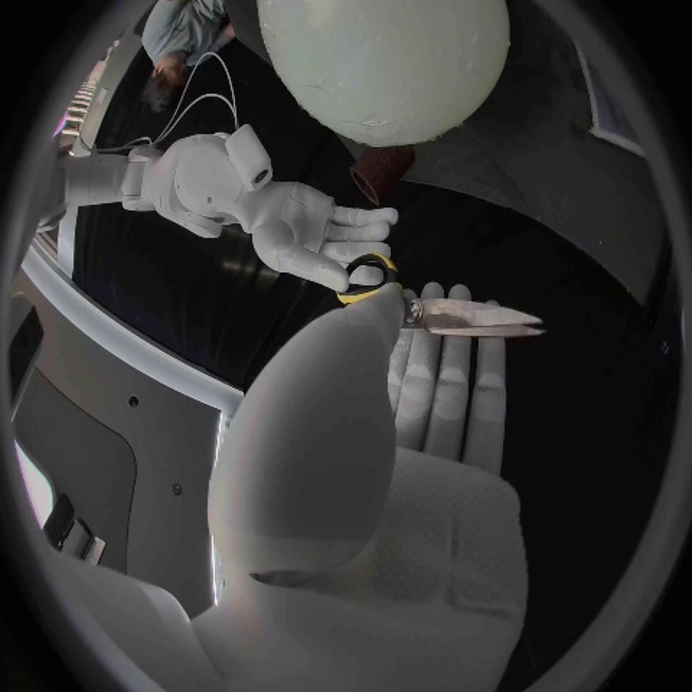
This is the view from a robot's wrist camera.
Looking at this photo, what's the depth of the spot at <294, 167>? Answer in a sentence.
It's about 0.822 meters away.

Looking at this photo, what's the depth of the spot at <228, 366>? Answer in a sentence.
It's about 1.395 meters away.

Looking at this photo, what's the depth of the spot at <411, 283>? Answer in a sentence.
It's about 0.683 meters away.

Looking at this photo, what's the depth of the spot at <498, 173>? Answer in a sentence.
It's about 0.158 meters away.

